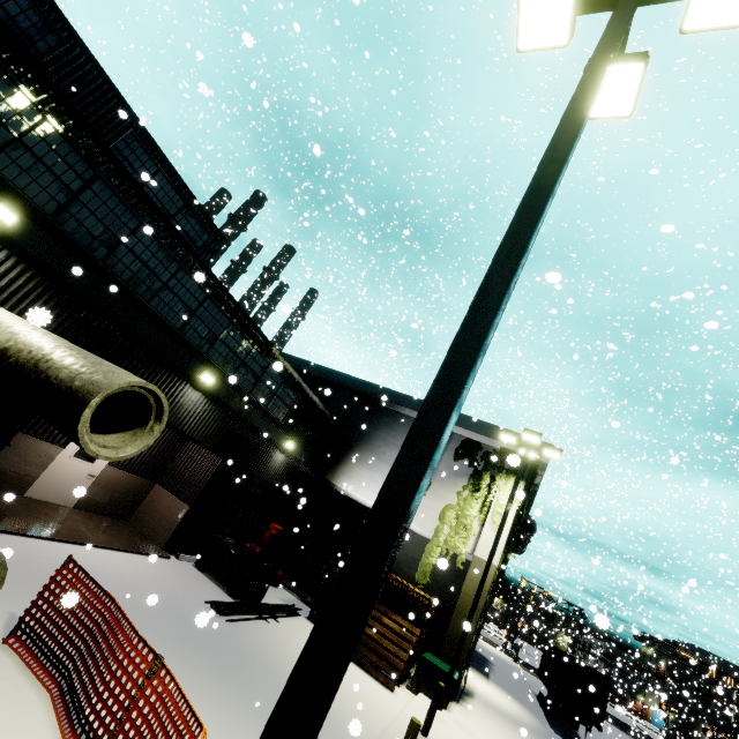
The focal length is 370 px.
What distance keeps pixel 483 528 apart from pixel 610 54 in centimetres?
1623

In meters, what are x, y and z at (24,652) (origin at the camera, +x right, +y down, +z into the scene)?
(-4.76, 3.92, 5.11)

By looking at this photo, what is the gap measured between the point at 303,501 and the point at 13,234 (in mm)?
8419

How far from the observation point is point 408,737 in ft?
21.3

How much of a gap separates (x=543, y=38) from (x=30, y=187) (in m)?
9.33

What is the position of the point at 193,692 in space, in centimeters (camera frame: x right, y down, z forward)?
(-306, 561, 643)

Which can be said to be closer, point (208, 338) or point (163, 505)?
point (208, 338)

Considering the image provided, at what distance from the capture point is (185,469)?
13.8 metres

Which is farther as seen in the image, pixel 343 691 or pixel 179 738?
pixel 343 691

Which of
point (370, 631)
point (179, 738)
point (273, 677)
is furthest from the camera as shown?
point (370, 631)

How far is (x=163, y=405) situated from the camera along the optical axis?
505cm

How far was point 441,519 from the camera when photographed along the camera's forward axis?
17141 mm

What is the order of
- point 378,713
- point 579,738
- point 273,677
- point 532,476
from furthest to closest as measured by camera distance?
point 579,738 → point 532,476 → point 378,713 → point 273,677

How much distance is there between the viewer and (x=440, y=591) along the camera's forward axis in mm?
19078

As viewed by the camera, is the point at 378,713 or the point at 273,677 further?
the point at 378,713

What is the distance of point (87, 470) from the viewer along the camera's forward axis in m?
11.6

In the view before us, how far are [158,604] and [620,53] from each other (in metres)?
13.2

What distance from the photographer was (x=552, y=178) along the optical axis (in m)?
2.84

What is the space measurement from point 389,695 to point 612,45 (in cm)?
1527

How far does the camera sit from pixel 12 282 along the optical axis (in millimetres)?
7363

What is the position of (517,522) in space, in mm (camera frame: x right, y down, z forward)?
(6714, 6923, 16719)

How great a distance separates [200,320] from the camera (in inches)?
447

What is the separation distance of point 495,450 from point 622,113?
15.3 meters
